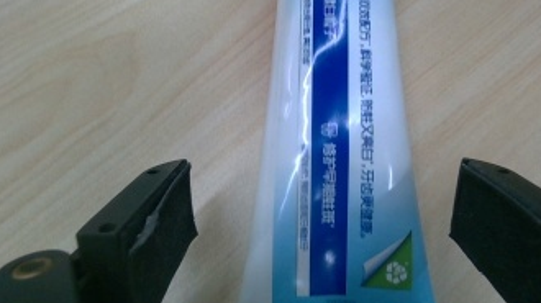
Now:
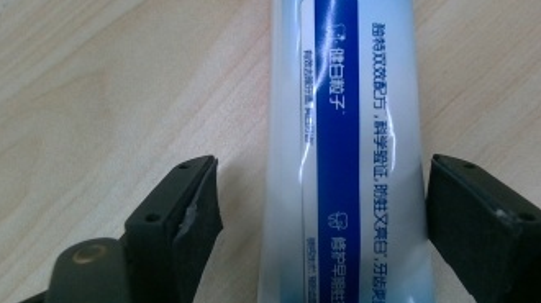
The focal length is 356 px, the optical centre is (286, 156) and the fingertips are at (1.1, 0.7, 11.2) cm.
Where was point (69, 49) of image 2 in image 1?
[109, 15]
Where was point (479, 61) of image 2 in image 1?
[451, 41]
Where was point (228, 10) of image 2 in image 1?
out of view
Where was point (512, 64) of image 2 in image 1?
[479, 44]
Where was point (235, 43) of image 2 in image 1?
[247, 18]
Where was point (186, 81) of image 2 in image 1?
[203, 43]
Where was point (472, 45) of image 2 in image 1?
[445, 29]
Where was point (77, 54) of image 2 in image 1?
[115, 20]
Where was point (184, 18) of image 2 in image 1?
out of view
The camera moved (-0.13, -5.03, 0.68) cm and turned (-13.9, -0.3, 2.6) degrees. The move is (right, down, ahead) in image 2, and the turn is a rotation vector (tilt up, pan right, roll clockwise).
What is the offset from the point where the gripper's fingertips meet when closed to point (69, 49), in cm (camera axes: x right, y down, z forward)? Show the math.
In image 1: (109, 15)
Lens distortion: small
With the camera's turn undone = (109, 15) rotated by (13.9, 0.3, -2.6) degrees = (78, -87)
Shift in y = -87 - 49 = -136 px
Pixels from centre = -87 - 156 = -243 px
Depth = (focal length * move down - pixels from centre * move ahead) / shift = (356 * (-5.03) - (-243) * 0.68) / (-136) = (-1790.68 - (-165.24)) / (-136) = -1625.44 / (-136) = 12.0 cm
Right of the camera = (x - centre x) * depth / focal length = (69 - 286) * 12.0 / 356 = -7.3 cm
Down from the camera = (y - centre y) * depth / focal length = (49 - 156) * 12.0 / 356 = -3.6 cm
Offset = (right, down, depth) - fingertips = (-7.3, -3.6, 12.0) - (1.1, 0.7, 11.2) = (-8.4, -4.3, 0.8) cm
Between the fingers? no
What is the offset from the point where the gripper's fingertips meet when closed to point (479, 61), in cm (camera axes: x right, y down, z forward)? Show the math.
In image 1: (451, 41)
Lens distortion: small
With the camera's turn undone = (451, 41) rotated by (13.9, 0.3, -2.6) degrees = (466, -74)
Shift in y = -74 - 61 = -135 px
Pixels from centre = -74 - 156 = -230 px
Depth = (focal length * move down - pixels from centre * move ahead) / shift = (356 * (-5.03) - (-230) * 0.68) / (-135) = (-1790.68 - (-156.4)) / (-135) = -1634.28 / (-135) = 12.1 cm
Right of the camera = (x - centre x) * depth / focal length = (479 - 286) * 12.1 / 356 = 6.6 cm
Down from the camera = (y - centre y) * depth / focal length = (61 - 156) * 12.1 / 356 = -3.2 cm
Offset = (right, down, depth) - fingertips = (6.6, -3.2, 12.1) - (1.1, 0.7, 11.2) = (5.5, -3.9, 0.9) cm
Between the fingers? no
